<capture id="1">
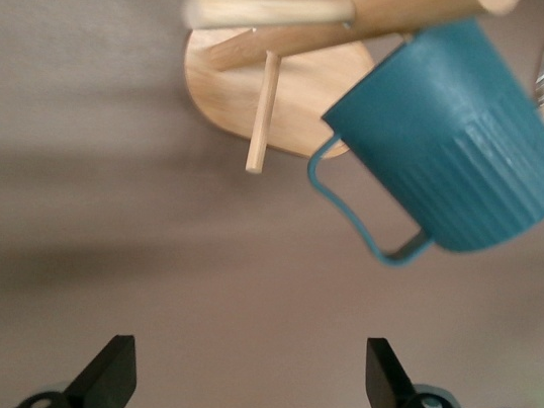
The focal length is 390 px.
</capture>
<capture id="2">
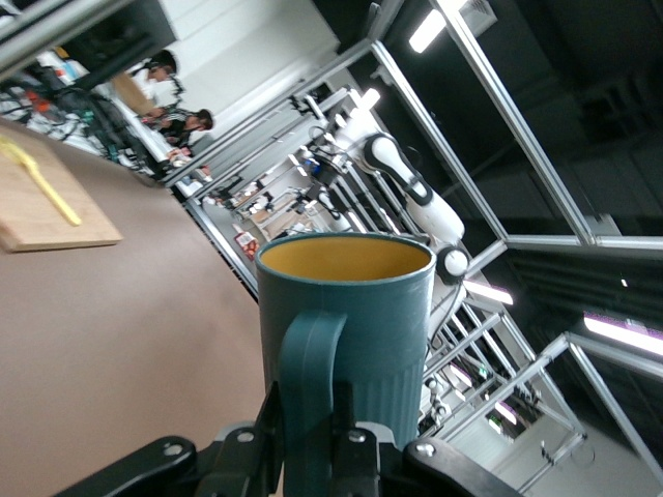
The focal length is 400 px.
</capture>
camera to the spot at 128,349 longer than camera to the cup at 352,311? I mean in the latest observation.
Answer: yes
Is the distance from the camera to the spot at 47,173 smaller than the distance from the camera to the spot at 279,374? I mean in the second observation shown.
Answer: no
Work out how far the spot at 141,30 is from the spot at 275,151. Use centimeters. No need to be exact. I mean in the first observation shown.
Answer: 17 cm
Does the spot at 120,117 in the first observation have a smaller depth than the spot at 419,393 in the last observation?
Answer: no
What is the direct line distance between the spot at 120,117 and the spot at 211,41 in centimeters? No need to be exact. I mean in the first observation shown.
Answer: 11 cm
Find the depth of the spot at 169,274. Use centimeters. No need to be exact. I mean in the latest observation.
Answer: 98 cm
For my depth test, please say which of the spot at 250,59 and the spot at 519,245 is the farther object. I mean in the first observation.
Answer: the spot at 519,245
